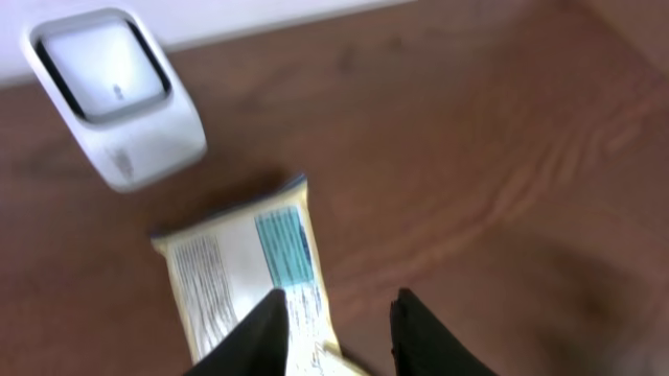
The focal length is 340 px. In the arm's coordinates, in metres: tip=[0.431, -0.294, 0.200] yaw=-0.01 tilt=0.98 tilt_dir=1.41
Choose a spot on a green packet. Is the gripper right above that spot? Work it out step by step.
Green packet: pixel (245, 254)
Going straight down, the gripper lands at: (277, 351)
Error right in the image ≈ -0.033 m
Error up in the image ≈ 0.060 m
Image right, in the arm's axes = (cos(yaw), sin(yaw)) = (cos(-0.01), sin(-0.01)) = (1.000, -0.010)
Image up, in the arm's axes = (-sin(yaw), cos(yaw)) = (0.010, 1.000)
Move = error right · image right + error up · image up = -0.033 · (1.000, -0.010) + 0.060 · (0.010, 1.000) = (-0.032, 0.060) m
Goal = tip + move = (0.431, -0.294) + (-0.032, 0.060) = (0.399, -0.234) m
Length of the move = √((-0.032)² + 0.060²) = 0.068 m
Lined up (within 0.02 m)? 0.068 ≥ 0.02, so no
